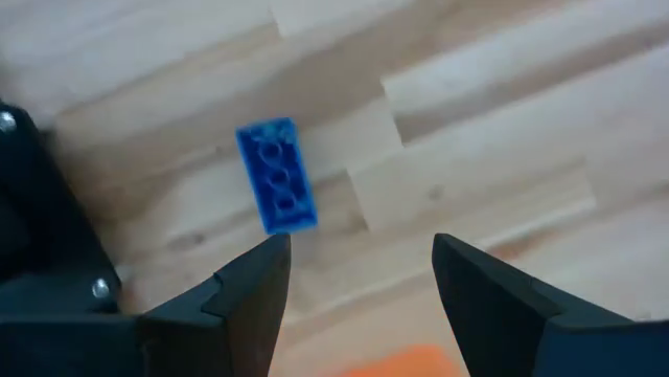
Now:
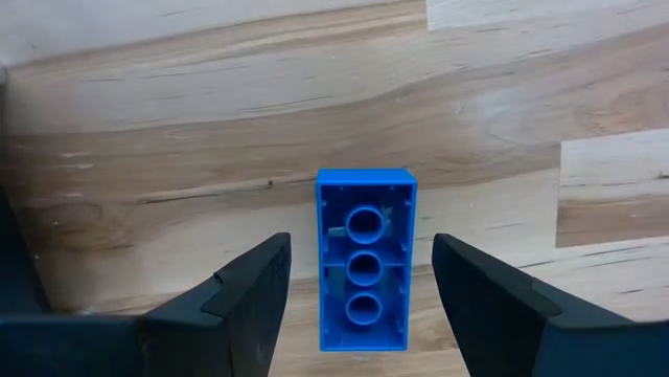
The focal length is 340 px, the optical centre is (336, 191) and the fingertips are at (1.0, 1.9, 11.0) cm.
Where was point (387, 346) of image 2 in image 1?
[304, 225]
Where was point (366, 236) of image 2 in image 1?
[273, 160]
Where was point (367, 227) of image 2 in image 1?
[273, 154]
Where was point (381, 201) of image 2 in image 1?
[276, 137]
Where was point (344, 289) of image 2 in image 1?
[271, 197]
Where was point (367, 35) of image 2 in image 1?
[249, 50]
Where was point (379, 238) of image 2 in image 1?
[281, 158]
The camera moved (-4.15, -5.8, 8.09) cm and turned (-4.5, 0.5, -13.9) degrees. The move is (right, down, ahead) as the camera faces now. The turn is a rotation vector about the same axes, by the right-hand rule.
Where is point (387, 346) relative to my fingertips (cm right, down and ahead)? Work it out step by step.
In image 1: (304, 225)
Lens distortion: small
Corrected for the turn = (304, 225) rotated by (4.5, -0.5, 13.9) degrees = (297, 189)
Disparity in y = 189 - 346 = -157 px
Pixels from centre = 189 - 191 = -2 px
Depth = (focal length * move down - pixels from centre * move ahead) / disparity = (340 * (-5.8) - (-2) * 8.09) / (-157) = (-1972 - (-16.18)) / (-157) = -1955.82 / (-157) = 12.5 cm
Right of the camera = (x - centre x) * depth / focal length = (387 - 336) * 12.5 / 340 = 1.9 cm
Down from the camera = (y - centre y) * depth / focal length = (346 - 191) * 12.5 / 340 = 5.7 cm
Offset = (right, down, depth) - fingertips = (1.9, 5.7, 12.5) - (1.0, 1.9, 11.0) = (0.9, 3.8, 1.5) cm
Between the fingers? no
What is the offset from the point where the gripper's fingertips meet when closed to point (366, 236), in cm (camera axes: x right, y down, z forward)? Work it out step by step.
In image 1: (273, 160)
Lens distortion: small
Corrected for the turn = (273, 160) rotated by (4.5, -0.5, 13.9) degrees = (282, 118)
Disparity in y = 118 - 236 = -118 px
Pixels from centre = 118 - 191 = -73 px
Depth = (focal length * move down - pixels from centre * move ahead) / disparity = (340 * (-5.8) - (-73) * 8.09) / (-118) = (-1972 - (-590.57)) / (-118) = -1381.43 / (-118) = 11.7 cm
Right of the camera = (x - centre x) * depth / focal length = (366 - 336) * 11.7 / 340 = 1.0 cm
Down from the camera = (y - centre y) * depth / focal length = (236 - 191) * 11.7 / 340 = 1.5 cm
Offset = (right, down, depth) - fingertips = (1.0, 1.5, 11.7) - (1.0, 1.9, 11.0) = (0.0, -0.4, 0.7) cm
Between the fingers? maybe
